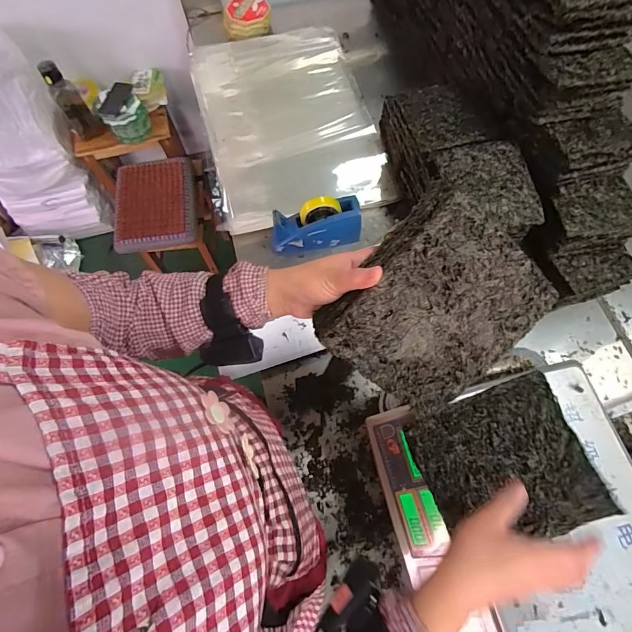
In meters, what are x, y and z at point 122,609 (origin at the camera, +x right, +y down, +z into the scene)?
(-0.105, 0.159, 0.203)

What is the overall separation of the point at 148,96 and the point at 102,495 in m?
1.537

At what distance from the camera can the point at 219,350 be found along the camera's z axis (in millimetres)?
442

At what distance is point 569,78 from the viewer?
0.663 metres

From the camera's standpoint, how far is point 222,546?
259mm

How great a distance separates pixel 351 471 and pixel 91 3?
1.621 m

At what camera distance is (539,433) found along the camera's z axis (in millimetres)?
473

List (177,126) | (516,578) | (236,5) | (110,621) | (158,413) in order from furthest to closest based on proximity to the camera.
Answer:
1. (177,126)
2. (236,5)
3. (516,578)
4. (158,413)
5. (110,621)

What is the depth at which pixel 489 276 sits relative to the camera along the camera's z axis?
0.379 m

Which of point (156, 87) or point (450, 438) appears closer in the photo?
point (450, 438)

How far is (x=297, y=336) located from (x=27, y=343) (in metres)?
0.535

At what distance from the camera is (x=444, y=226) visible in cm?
35.1

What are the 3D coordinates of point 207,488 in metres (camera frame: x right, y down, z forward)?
(-0.080, 0.127, 0.276)

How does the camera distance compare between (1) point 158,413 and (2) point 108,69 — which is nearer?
(1) point 158,413

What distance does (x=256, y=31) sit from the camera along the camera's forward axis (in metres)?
1.170

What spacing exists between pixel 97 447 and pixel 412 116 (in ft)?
2.889

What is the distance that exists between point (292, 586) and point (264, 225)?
2.325ft

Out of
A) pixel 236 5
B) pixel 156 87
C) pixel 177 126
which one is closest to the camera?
pixel 236 5

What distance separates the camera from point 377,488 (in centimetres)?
70.6

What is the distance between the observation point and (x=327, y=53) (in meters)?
1.141

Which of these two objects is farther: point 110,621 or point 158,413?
point 158,413

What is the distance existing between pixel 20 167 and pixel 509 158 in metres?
1.587

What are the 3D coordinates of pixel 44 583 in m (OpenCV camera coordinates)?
(-0.139, 0.137, 0.192)
